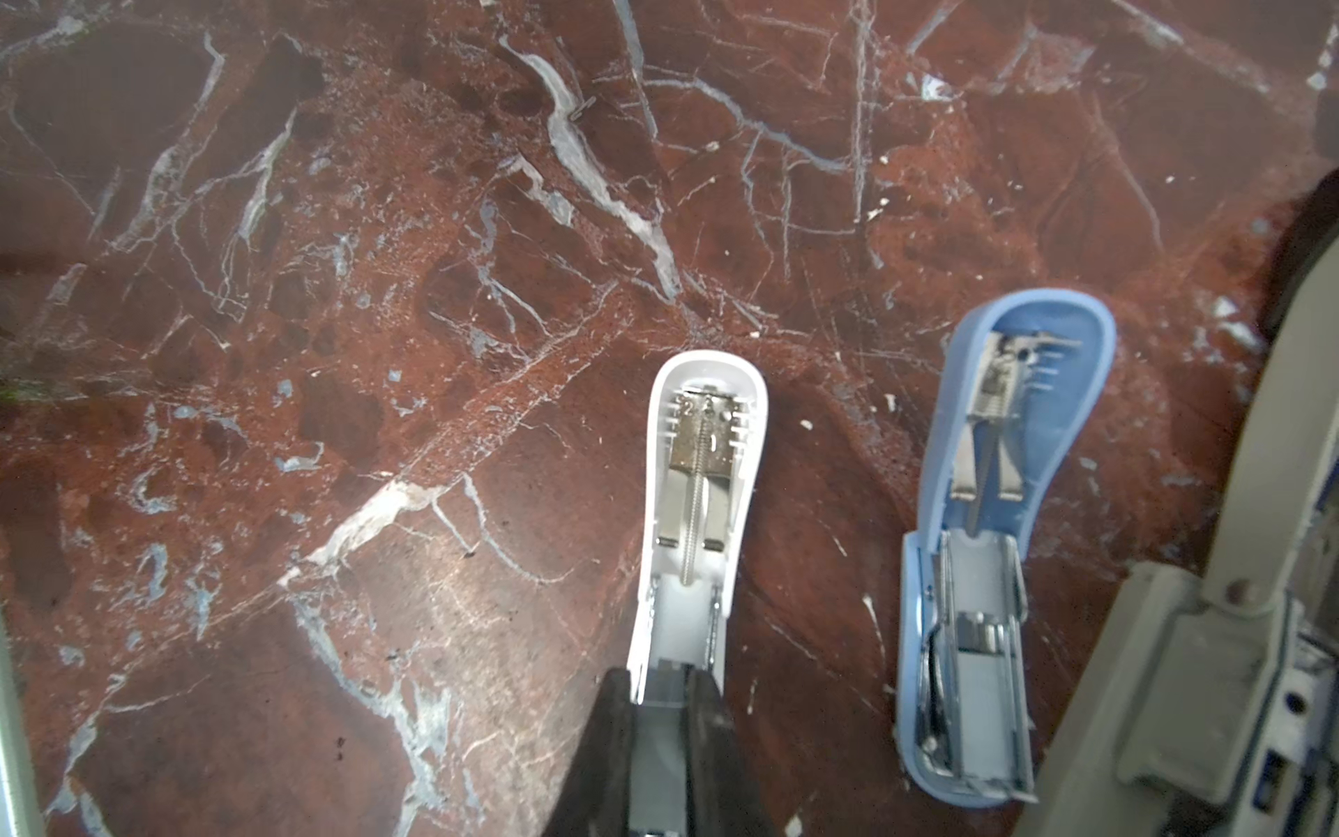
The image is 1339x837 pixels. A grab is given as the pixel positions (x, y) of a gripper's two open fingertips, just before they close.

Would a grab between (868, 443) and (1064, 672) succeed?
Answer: No

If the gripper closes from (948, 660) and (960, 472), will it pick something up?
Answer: No

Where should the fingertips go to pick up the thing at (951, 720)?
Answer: [[865, 552], [1047, 571]]

